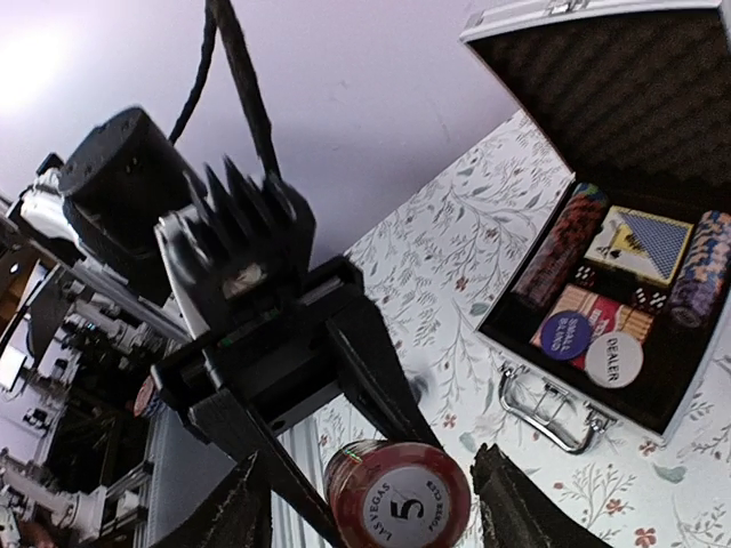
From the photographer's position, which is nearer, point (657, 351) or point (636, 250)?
point (657, 351)

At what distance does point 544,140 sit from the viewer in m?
0.49

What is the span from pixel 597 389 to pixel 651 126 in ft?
0.69

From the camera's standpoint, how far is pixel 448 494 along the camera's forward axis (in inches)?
3.91

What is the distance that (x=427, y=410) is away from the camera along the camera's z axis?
0.38 metres

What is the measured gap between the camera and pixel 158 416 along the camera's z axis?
0.82 metres

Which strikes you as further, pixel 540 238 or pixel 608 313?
pixel 540 238

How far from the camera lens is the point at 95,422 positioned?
8.835 feet

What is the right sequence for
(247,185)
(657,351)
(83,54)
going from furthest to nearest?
(83,54)
(657,351)
(247,185)

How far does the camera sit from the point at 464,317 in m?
0.42

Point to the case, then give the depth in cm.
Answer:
(640, 103), 22.0 cm

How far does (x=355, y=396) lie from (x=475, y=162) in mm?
484

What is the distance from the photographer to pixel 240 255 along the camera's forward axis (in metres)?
0.09

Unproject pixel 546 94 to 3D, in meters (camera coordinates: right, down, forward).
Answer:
(0.155, -0.153, 0.289)

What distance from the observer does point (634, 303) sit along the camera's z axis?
27.0cm

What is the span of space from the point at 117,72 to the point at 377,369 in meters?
0.62

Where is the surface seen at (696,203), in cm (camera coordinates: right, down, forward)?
(28.2, -5.8, 24.8)

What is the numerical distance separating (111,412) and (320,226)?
341.5cm
